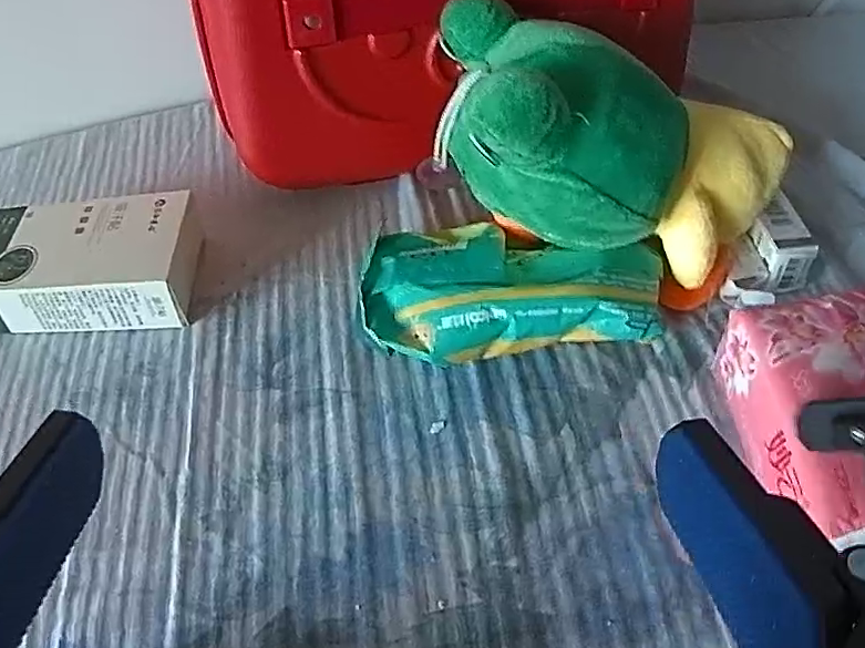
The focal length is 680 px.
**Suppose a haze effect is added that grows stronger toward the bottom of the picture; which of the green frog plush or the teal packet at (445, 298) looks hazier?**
The teal packet.

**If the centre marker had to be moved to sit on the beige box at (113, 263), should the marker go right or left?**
Left.

